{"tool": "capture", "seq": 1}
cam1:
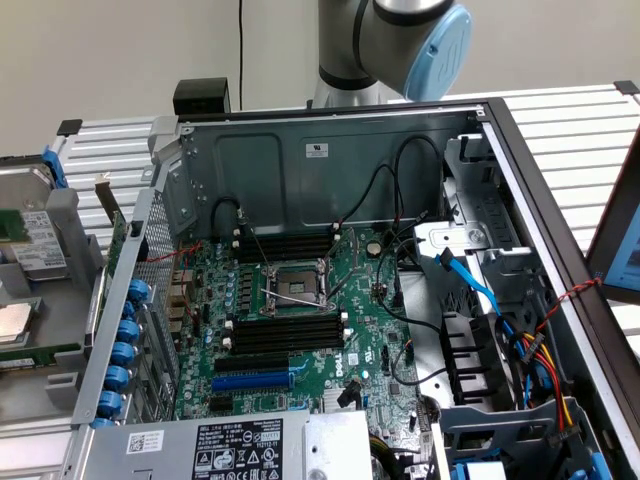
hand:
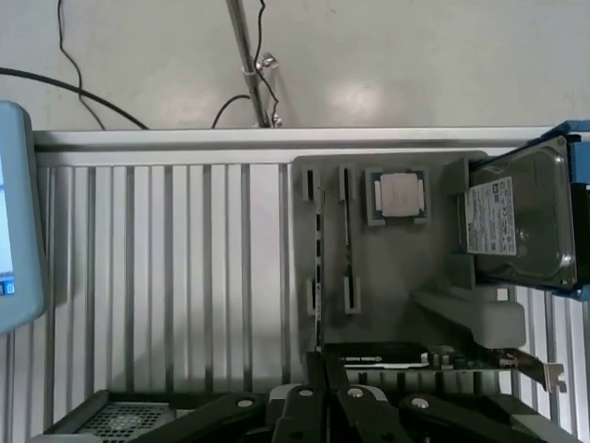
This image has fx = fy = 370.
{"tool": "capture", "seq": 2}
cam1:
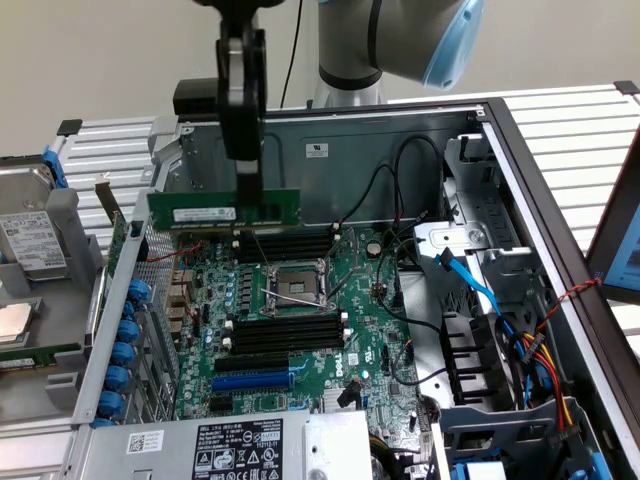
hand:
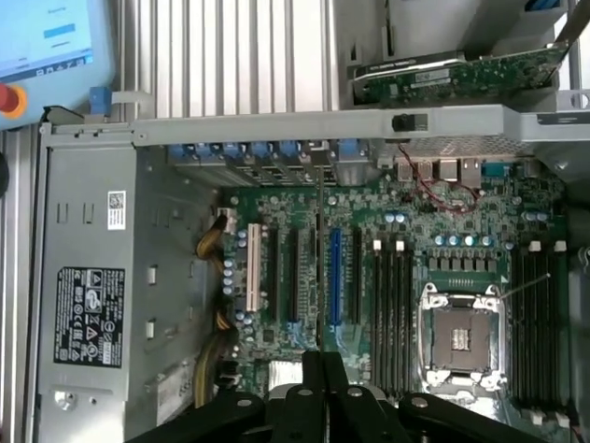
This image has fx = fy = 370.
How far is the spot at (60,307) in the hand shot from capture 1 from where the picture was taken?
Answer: 0.371m
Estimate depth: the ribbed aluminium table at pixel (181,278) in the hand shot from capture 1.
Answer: 0.377m
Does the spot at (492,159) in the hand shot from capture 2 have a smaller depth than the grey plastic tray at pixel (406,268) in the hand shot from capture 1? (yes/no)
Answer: yes
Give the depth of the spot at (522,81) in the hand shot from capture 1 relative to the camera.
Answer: 1.302m
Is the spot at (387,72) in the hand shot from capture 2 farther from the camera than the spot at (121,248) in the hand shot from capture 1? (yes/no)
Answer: no
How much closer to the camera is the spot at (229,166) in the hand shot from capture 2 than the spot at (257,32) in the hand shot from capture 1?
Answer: 1.004m
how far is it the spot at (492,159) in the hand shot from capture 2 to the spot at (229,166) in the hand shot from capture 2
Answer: 0.229m
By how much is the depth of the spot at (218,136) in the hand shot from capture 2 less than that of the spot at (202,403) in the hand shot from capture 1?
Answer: 0.126m
